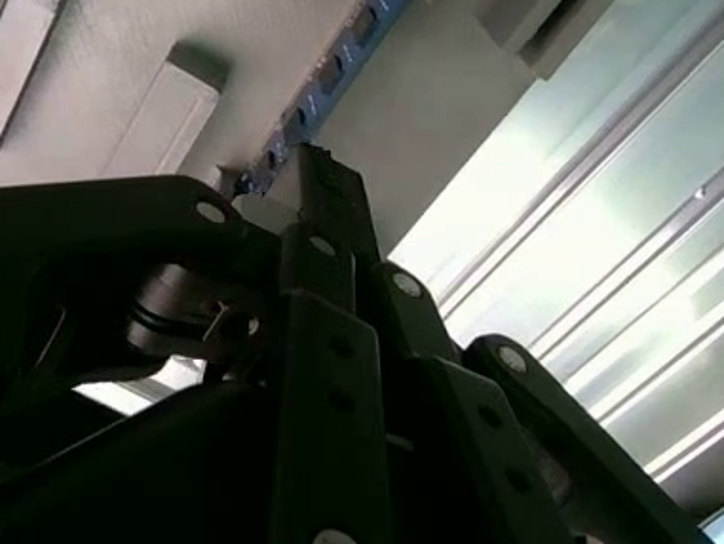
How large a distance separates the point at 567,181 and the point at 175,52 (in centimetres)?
12.4

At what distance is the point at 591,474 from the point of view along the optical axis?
0.11 metres

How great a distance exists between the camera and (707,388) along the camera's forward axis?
29.2cm

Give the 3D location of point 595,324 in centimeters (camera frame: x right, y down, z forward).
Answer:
(8.0, 1.8, 27.2)

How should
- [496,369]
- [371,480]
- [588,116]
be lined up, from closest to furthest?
[371,480]
[496,369]
[588,116]

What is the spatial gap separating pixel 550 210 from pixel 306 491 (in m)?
0.19

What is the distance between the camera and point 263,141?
0.715ft

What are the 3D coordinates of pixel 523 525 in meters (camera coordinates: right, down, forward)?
(0.017, 0.027, 0.083)

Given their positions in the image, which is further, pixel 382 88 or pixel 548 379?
pixel 382 88

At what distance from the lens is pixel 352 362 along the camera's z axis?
9.6cm

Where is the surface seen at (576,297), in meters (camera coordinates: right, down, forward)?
(0.071, 0.008, 0.265)

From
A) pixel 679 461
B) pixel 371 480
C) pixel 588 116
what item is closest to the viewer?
pixel 371 480

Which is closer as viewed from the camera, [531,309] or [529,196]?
[529,196]

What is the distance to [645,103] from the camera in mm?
227

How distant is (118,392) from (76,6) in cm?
14.7

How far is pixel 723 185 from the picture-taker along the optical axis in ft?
0.80

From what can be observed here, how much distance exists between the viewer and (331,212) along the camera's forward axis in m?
0.14

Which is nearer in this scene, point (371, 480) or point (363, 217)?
point (371, 480)

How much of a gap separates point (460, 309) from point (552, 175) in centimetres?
5.5

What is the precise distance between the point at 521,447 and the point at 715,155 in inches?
6.89

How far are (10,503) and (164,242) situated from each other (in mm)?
48

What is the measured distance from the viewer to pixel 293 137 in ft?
0.65

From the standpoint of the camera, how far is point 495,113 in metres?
0.22
